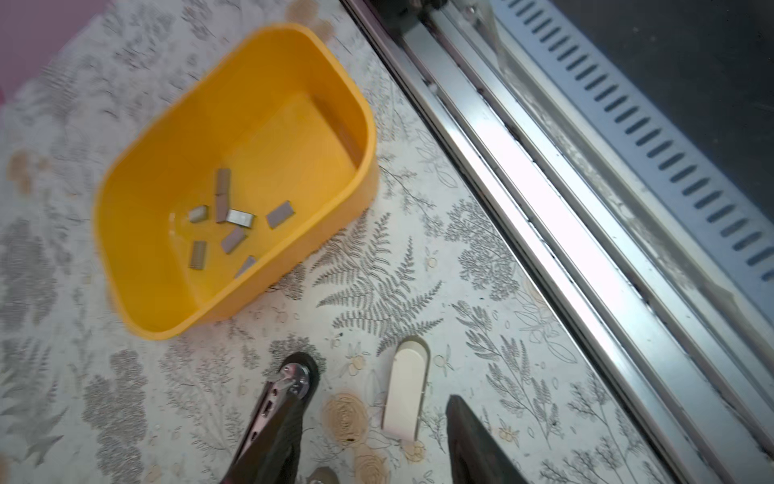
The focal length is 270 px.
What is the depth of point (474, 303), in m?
0.216
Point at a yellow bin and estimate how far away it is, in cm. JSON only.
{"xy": [275, 118], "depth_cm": 28.1}
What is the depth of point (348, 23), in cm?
28.2
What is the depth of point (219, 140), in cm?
27.3
